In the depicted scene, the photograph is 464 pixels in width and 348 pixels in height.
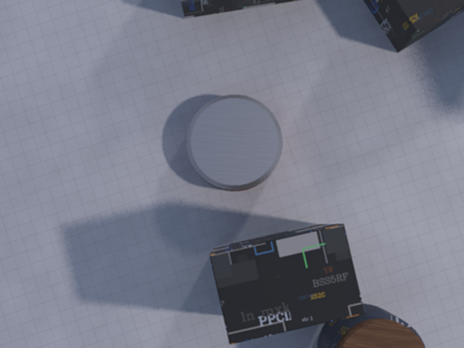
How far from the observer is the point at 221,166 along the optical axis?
689mm

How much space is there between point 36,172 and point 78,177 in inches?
1.54

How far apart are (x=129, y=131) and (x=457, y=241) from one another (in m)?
0.317

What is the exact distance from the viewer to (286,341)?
71.4cm

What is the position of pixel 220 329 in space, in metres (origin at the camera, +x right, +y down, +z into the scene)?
(-0.011, 0.141, 0.715)

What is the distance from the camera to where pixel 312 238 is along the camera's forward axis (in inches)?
21.70

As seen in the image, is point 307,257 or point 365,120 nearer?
point 307,257

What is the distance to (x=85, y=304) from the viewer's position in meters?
0.716

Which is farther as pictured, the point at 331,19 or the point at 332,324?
the point at 331,19

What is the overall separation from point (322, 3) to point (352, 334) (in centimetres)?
30.8

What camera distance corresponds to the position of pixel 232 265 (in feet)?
1.804

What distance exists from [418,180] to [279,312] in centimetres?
24.1

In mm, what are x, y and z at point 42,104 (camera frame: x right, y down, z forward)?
(-175, -64, 728)

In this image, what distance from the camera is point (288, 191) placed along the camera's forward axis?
2.372 feet

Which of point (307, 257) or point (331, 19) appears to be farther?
point (331, 19)

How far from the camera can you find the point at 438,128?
2.384ft

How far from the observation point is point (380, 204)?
0.722m

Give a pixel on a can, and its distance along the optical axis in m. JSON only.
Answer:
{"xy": [234, 143], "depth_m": 0.691}
